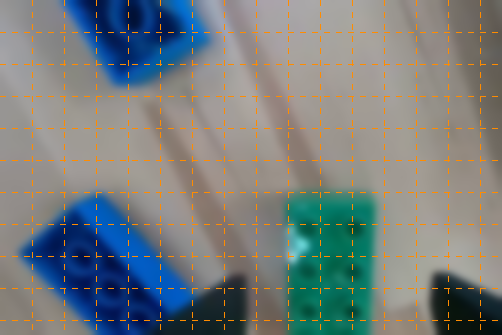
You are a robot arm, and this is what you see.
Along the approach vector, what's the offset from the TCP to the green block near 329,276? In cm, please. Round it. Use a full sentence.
Ignoring sideways offset, the green block near 329,276 is ahead of the fingertips along the tool axis by 4cm.
